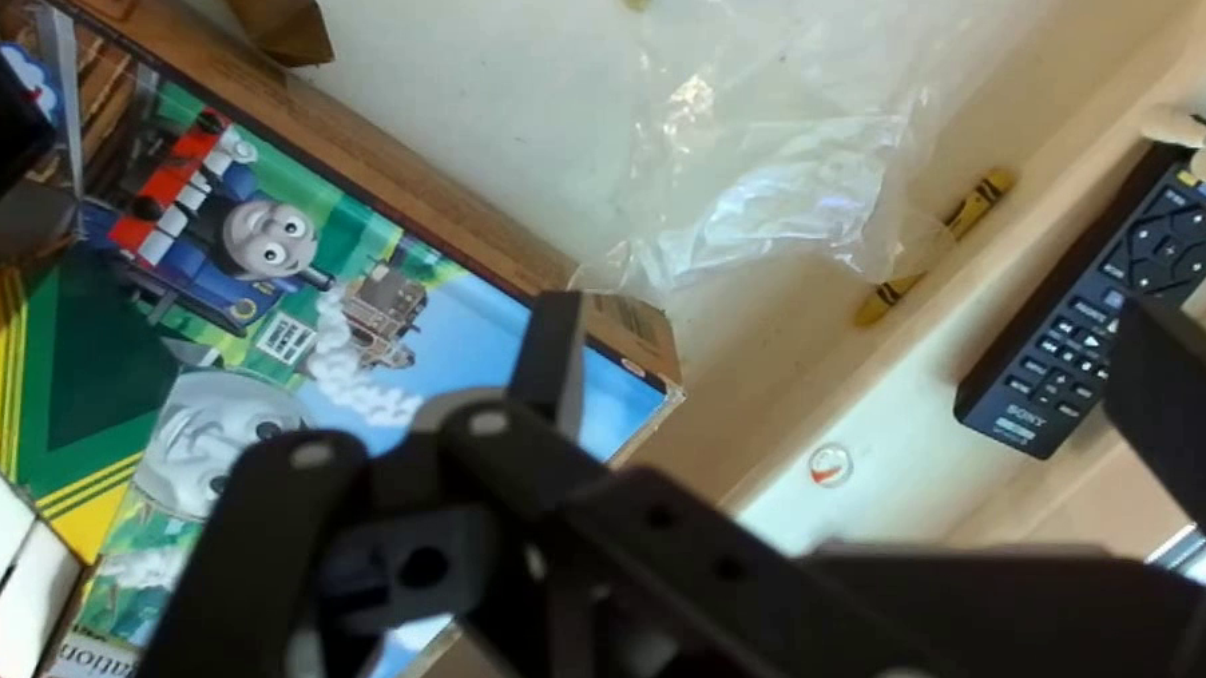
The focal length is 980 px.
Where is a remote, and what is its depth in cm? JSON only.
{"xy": [1153, 246], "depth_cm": 32.9}
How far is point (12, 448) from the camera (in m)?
0.236
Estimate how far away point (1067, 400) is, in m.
0.353
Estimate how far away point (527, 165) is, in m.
0.375
